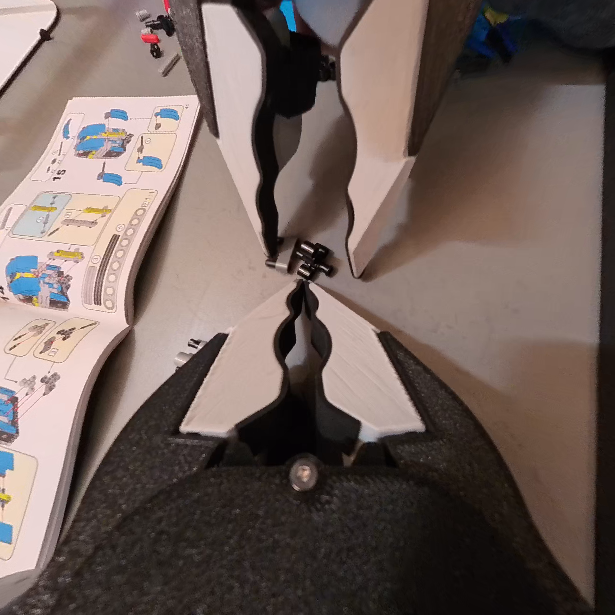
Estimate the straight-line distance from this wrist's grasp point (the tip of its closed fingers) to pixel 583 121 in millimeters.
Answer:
194

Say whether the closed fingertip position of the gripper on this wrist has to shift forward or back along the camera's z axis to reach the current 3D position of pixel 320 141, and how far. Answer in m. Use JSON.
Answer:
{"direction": "forward", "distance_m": 0.028}

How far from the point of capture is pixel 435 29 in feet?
0.232

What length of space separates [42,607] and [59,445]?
140 mm

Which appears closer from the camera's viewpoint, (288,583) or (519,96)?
(288,583)

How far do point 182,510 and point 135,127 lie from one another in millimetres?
266

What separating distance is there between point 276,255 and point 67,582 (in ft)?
0.469

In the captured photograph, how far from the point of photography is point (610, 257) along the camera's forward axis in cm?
13.1

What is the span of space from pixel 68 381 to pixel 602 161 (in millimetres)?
328

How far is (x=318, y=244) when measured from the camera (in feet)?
0.515

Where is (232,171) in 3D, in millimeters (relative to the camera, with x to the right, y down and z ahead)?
(-36, -65, 124)

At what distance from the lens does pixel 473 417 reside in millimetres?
67

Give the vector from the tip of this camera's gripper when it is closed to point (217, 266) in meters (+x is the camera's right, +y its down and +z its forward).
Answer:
(-0.058, -0.012, 0.015)

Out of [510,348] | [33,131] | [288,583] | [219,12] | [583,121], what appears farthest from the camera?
[33,131]

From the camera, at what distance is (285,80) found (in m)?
0.107

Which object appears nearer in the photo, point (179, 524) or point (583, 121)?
point (179, 524)

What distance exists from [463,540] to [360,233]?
103 mm

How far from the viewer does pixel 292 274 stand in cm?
16.0

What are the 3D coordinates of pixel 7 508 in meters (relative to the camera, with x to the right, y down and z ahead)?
(-0.162, 0.109, 0.139)

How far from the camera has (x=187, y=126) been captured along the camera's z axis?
0.644 ft

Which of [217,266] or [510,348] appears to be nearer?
[510,348]

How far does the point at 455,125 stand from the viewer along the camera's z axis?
0.551ft

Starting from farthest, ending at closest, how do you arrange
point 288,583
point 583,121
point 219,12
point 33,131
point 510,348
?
point 33,131 > point 583,121 > point 510,348 > point 219,12 > point 288,583

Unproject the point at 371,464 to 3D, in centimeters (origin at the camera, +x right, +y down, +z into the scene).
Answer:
(1.4, 3.4, 5.6)

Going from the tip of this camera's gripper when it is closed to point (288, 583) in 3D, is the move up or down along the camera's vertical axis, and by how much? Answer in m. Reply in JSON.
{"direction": "down", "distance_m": 0.056}

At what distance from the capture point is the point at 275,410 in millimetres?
69

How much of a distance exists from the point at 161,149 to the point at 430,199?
0.643 feet
